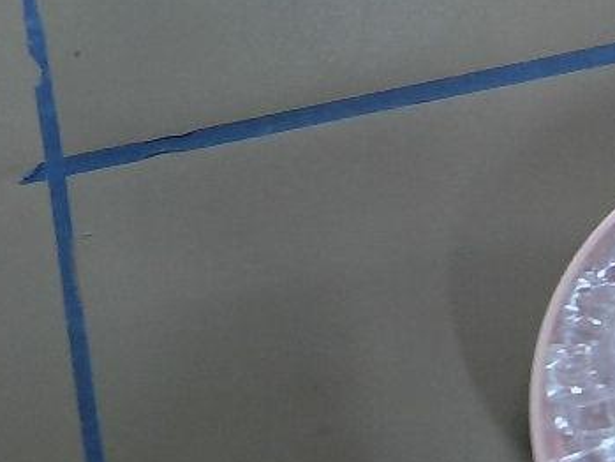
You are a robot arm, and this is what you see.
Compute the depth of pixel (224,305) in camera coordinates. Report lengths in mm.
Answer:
approximately 408 millimetres
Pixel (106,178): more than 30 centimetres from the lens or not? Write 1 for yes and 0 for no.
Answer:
1
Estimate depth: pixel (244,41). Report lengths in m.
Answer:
approximately 0.417 metres
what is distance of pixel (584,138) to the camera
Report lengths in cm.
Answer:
approximately 40.0 centimetres
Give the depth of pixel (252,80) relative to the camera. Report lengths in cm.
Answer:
approximately 41.5 centimetres
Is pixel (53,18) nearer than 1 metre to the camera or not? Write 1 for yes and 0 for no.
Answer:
1
